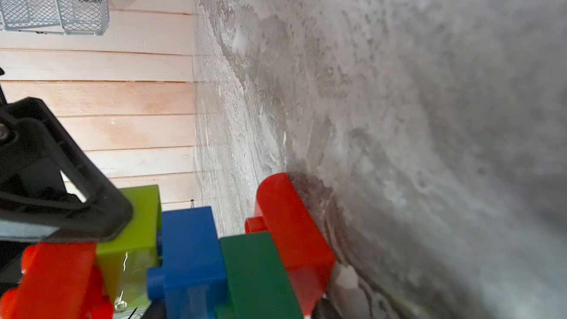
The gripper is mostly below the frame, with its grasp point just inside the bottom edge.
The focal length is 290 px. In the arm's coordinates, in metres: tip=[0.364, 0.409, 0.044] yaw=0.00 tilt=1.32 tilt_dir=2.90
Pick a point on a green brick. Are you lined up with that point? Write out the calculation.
Green brick: pixel (125, 257)
Where the gripper would land, going straight down: (244, 317)
Error right in the picture ≈ -0.014 m
Error up in the picture ≈ 0.018 m
Picture right, in the arm's axes = (cos(yaw), sin(yaw)) = (cos(0.00), sin(0.00)) = (1.000, 0.000)
Picture up, in the arm's axes = (-sin(yaw), cos(yaw)) = (0.000, 1.000)
Move = error right * picture right + error up * picture up = -0.014 * (1.000, 0.000) + 0.018 * (0.000, 1.000) = (-0.014, 0.018) m
New position = tip + move = (0.364, 0.409) + (-0.014, 0.018) = (0.350, 0.427) m
Distance to move = sqrt((-0.014)^2 + 0.018^2) = 0.023 m
Lined up (within 0.02 m)? 0.023 >= 0.02, so no
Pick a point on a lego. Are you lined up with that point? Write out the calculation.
Lego: pixel (260, 314)
Where the gripper would land, going straight down: (244, 317)
Error right in the picture ≈ 0.013 m
Error up in the picture ≈ 0.011 m
Picture right, in the arm's axes = (cos(yaw), sin(yaw)) = (cos(0.00), sin(0.00)) = (1.000, 0.000)
Picture up, in the arm's axes = (-sin(yaw), cos(yaw)) = (0.000, 1.000)
Move = error right * picture right + error up * picture up = 0.013 * (1.000, 0.000) + 0.011 * (0.000, 1.000) = (0.013, 0.011) m
New position = tip + move = (0.364, 0.409) + (0.013, 0.011) = (0.377, 0.420) m
Distance to move = sqrt(0.013^2 + 0.011^2) = 0.017 m
Lined up (within 0.02 m)? 0.017 < 0.02, so yes
